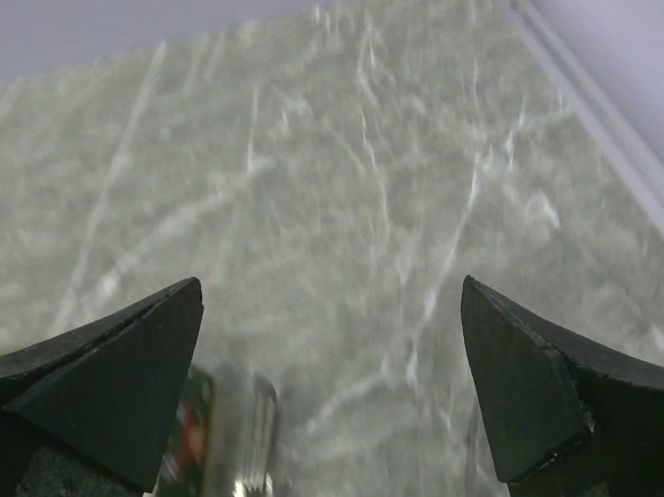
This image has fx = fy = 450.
**Question:** Estimate the camera's range to the surface at x=145, y=206. Answer in a sentence.
**Answer:** It's 35.3 centimetres away.

**Question:** What distance is the surface at x=32, y=296 from the camera at? Tell me briefly.
**Answer:** Depth: 32.5 centimetres.

**Question:** As seen in the photo, which lies farther from the camera: the surface at x=176, y=277 or the surface at x=358, y=116? Tell me briefly.
**Answer:** Looks like the surface at x=358, y=116.

**Question:** Who is nearer to the camera, the surface at x=441, y=309 or the surface at x=31, y=153? Answer in a sentence.
**Answer:** The surface at x=441, y=309 is closer.

**Question:** How far off is the surface at x=265, y=270 from whoever took this picture? Answer in a sentence.
**Answer:** That's 30.9 centimetres.

**Question:** What's the spatial distance between the surface at x=176, y=277 and the surface at x=358, y=116? Tell me briefly.
**Answer:** Best guess: 19.1 centimetres.

